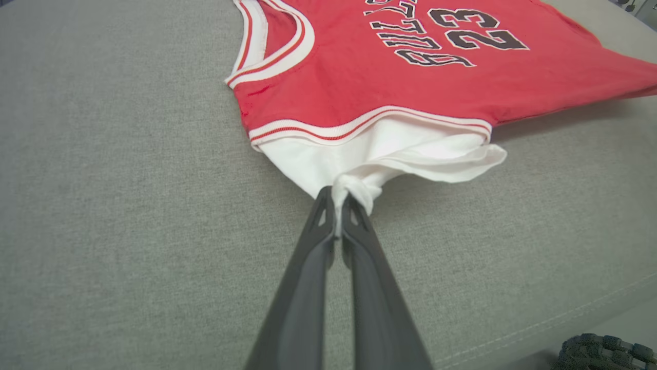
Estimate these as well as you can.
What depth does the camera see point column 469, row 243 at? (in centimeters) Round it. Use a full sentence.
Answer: The distance from the camera to point column 469, row 243 is 17 centimeters.
